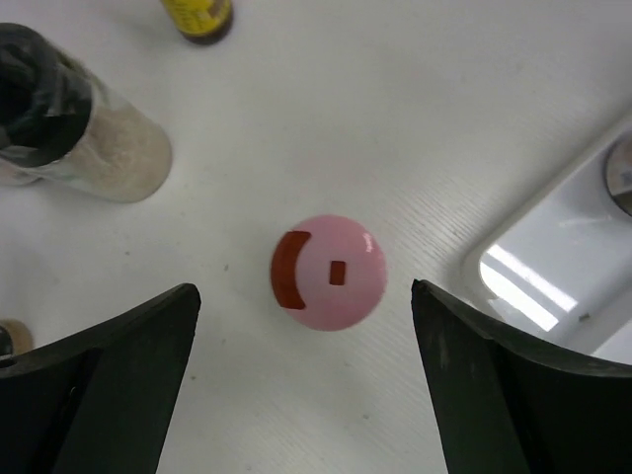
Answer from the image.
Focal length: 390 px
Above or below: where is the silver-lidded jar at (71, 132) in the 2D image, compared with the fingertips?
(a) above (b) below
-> a
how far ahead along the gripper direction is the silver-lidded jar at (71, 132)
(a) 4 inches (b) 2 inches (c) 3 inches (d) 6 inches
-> c
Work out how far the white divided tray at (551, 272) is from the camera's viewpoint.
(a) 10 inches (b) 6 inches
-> a
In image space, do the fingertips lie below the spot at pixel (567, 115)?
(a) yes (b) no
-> a
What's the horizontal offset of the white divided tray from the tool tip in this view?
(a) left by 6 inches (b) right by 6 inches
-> b
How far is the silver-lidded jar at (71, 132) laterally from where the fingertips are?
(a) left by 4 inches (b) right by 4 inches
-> a
